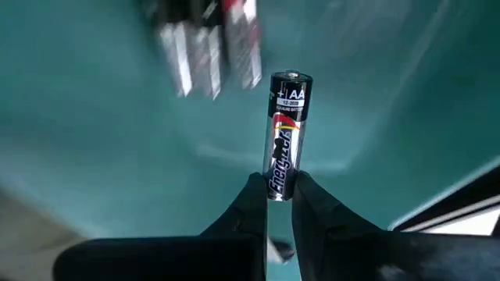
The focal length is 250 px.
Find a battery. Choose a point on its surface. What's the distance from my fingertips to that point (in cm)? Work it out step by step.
Where the fingertips would meet: at (279, 183), depth ≈ 10.9 cm
Battery: at (291, 82), depth ≈ 8.3 cm
Forward = object depth − fingertip depth = 8.3 − 10.9 = -2.6 cm
Right of the fingertips ≈ 0.1 cm
Down from the fingertips ≈ -3.8 cm
Total distance = √(forward² + right² + down²) = √((-2.6)² + 0.1² + (-3.8)²) = 4.6 cm
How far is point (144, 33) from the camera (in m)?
0.113
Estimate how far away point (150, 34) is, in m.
0.113
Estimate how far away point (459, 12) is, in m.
0.091
